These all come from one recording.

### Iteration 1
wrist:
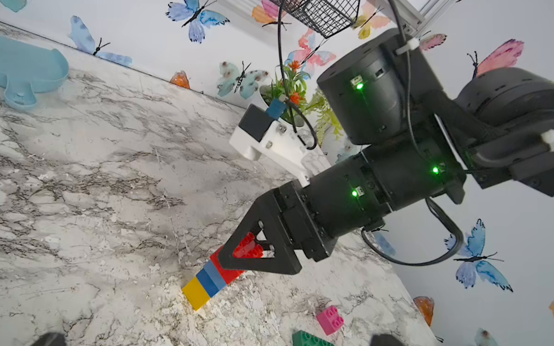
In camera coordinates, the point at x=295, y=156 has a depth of 0.323 m.

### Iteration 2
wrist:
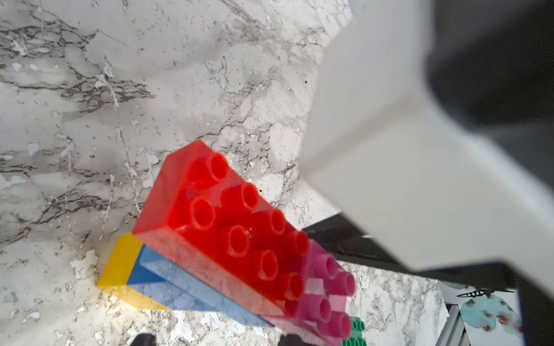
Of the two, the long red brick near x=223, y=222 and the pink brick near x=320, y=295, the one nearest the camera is the long red brick.
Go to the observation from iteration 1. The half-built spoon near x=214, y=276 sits 0.360 m from the camera.

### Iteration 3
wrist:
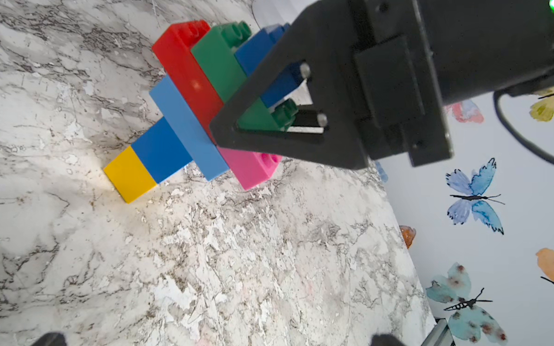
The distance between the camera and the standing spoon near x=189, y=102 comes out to 0.168 m.
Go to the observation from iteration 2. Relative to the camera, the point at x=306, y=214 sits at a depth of 0.360 m.
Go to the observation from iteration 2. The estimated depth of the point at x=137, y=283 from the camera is 0.137 m.
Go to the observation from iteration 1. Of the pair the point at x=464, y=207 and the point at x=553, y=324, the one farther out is the point at x=464, y=207.
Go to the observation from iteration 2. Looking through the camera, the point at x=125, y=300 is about 0.172 m away.
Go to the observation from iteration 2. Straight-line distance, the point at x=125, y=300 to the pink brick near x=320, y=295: 0.117 m.
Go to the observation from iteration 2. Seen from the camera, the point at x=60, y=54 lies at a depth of 0.179 m.
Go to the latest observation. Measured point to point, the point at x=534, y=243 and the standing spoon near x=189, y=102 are 0.754 m apart.
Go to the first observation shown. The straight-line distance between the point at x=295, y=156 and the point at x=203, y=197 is 0.257 m.
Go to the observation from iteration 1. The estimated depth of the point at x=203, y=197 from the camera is 0.528 m.
